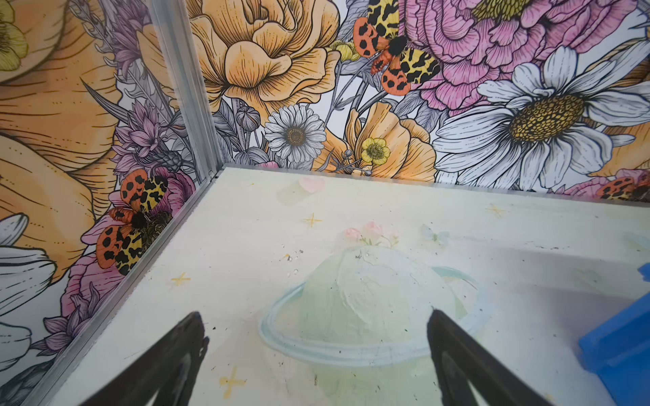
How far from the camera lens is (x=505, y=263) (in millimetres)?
324

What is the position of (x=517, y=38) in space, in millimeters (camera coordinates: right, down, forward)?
(299, -221, 341)

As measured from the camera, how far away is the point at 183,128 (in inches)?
17.53

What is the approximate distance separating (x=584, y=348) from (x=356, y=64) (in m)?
0.44

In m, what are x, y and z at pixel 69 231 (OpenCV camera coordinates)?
(-0.284, 0.038, 0.261)

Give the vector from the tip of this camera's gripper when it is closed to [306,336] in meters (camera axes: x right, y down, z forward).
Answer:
(-0.012, 0.090, 0.150)

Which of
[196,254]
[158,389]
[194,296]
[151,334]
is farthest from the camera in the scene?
[196,254]

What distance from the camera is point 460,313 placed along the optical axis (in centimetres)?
26.8

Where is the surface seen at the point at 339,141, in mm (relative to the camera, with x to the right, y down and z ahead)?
(44, -107, 475)

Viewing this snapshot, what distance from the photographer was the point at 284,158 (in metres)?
0.51

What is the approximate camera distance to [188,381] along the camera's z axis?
8.2cm

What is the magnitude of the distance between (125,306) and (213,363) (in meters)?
0.13

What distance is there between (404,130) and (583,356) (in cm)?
36.0

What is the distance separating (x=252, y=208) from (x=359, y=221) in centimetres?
18.4

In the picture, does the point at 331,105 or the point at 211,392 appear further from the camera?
the point at 331,105

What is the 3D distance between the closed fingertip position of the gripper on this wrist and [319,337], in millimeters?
175

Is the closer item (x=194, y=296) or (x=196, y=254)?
(x=194, y=296)

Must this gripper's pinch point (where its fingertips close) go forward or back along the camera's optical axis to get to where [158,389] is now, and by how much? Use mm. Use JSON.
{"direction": "back", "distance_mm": 27}

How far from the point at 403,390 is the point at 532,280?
0.23 meters

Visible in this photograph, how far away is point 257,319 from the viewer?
0.838ft

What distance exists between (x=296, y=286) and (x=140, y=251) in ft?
0.88

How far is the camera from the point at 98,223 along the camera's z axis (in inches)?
11.52

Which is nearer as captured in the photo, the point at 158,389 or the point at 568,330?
the point at 158,389

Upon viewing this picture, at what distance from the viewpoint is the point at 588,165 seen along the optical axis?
1.440 ft

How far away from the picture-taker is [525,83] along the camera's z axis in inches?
14.66

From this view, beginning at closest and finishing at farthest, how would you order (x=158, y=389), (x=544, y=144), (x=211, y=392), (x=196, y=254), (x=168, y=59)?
(x=158, y=389)
(x=211, y=392)
(x=196, y=254)
(x=168, y=59)
(x=544, y=144)

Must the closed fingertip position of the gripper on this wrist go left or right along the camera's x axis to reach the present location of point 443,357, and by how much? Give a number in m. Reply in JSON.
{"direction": "right", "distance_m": 0.048}
